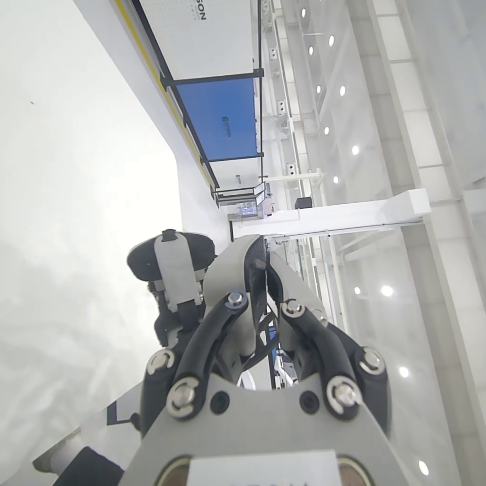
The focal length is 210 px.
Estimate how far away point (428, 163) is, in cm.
284.1
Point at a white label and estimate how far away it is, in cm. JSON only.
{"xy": [302, 467], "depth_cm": 4.9}
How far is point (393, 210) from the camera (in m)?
2.94
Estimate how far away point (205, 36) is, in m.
1.53
